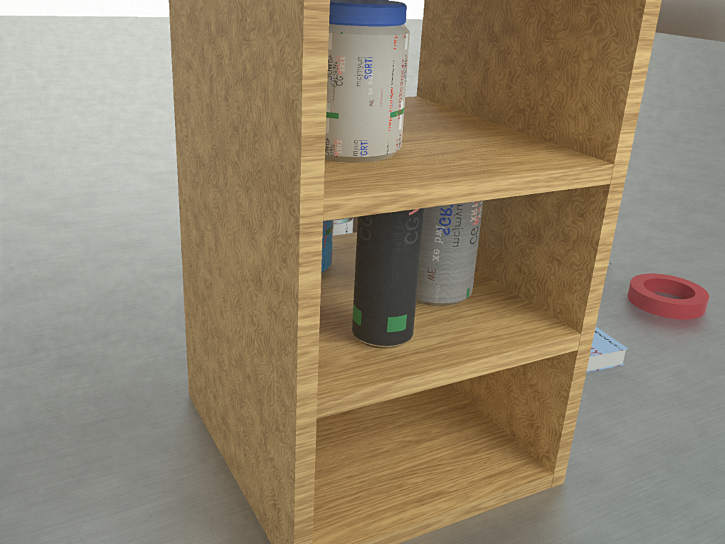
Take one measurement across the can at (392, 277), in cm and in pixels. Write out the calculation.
True size ≈ 5.1 cm
Edges: (354, 275), (417, 279)
Size in pixels = sqrt((417 - 354)^2 + (279 - 275)^2) = 63 px
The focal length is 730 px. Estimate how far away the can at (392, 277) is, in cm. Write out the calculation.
Depth = focal length * true size / size in pixels = 730 * 5.1 / 63 = 59.1 cm
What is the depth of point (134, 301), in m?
1.050
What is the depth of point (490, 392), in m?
0.792
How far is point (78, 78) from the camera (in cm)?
267.1
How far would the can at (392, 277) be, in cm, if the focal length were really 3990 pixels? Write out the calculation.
Depth = focal length * true size / size in pixels = 3990 * 5.1 / 63 = 323.0 cm
